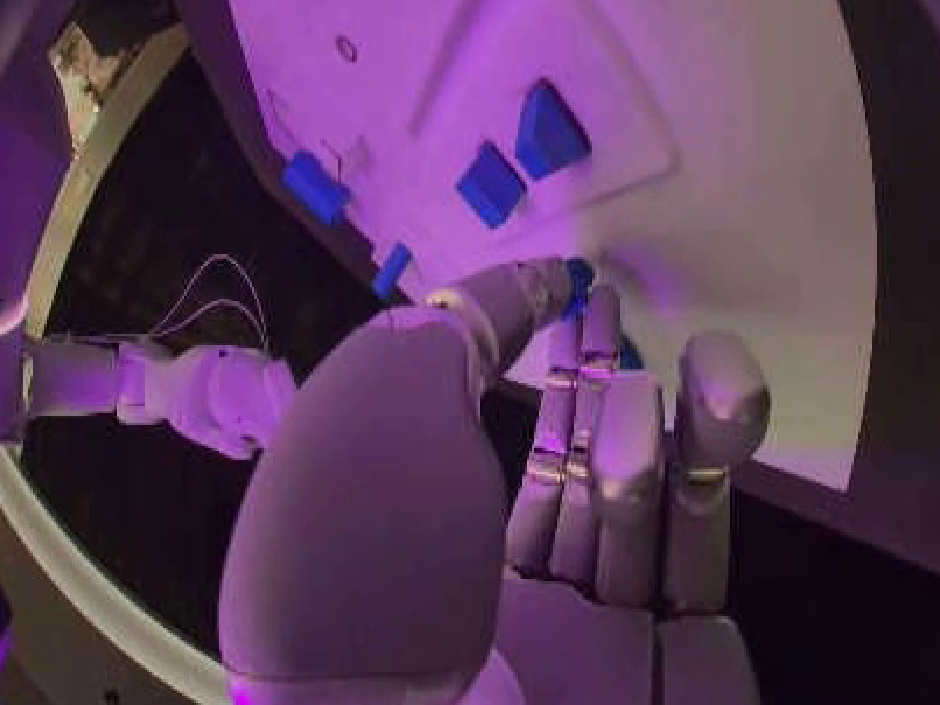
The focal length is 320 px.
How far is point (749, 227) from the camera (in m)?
0.070
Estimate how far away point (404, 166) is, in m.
0.164
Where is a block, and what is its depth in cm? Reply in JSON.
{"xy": [549, 136], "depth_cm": 7.6}
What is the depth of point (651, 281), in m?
0.117
